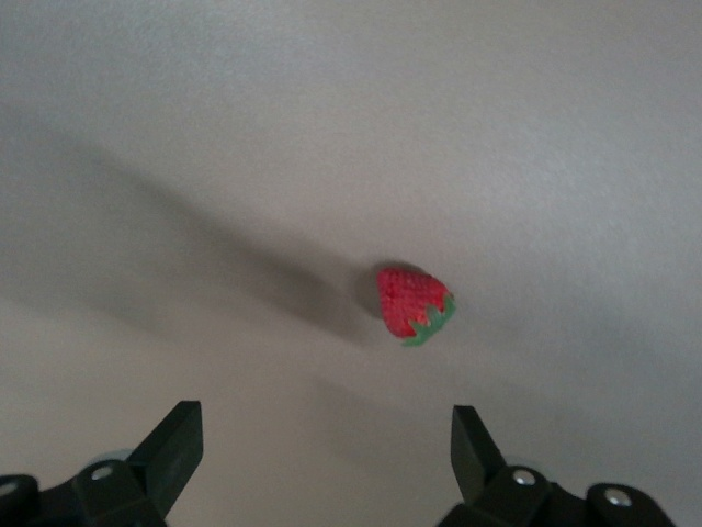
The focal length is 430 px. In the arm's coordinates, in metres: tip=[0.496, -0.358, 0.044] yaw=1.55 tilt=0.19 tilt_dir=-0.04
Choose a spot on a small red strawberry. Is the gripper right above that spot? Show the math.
Small red strawberry: pixel (418, 304)
Spot straight below the gripper: (333, 365)
Error right in the picture ≈ 0.039 m
Error up in the picture ≈ 0.037 m
Picture right, in the arm's axes = (cos(yaw), sin(yaw)) = (cos(1.55), sin(1.55)) = (0.021, 1.000)
Picture up, in the arm's axes = (-sin(yaw), cos(yaw)) = (-1.000, 0.021)
Move = error right × picture right + error up × picture up = 0.039 × (0.021, 1.000) + 0.037 × (-1.000, 0.021) = (-0.036, 0.040) m
Target = tip + move = (0.496, -0.358) + (-0.036, 0.040) = (0.460, -0.318) m
Distance to move = √((-0.036)² + 0.040²) = 0.054 m
Lined up (within 0.02 m)? 0.054 ≥ 0.02, so no
